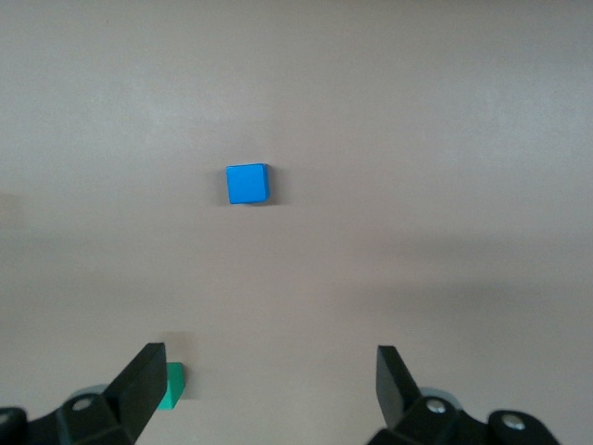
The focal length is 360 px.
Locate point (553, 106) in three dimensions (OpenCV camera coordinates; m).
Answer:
(0.353, -0.163, 0.491)

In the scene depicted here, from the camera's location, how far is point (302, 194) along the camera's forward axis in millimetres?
522

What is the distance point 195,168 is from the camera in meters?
0.519

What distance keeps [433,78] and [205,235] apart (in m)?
0.393

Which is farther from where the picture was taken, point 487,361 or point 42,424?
point 487,361

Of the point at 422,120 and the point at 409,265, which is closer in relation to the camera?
the point at 422,120

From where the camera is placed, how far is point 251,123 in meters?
0.506

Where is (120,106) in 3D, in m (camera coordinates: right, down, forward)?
(-0.253, -0.167, 0.506)

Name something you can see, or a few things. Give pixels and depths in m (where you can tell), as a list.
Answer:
- green cube (173, 387)
- blue block (247, 182): 0.473 m

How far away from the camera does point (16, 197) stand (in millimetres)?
532

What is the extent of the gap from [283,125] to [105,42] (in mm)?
271

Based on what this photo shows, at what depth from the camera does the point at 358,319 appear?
0.553 m

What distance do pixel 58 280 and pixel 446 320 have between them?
0.604 m

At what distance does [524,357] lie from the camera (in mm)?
556

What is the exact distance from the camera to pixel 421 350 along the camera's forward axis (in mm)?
559

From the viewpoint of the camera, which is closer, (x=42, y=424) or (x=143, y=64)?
(x=42, y=424)

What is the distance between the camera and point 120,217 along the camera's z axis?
0.534 m

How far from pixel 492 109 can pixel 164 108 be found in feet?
1.508
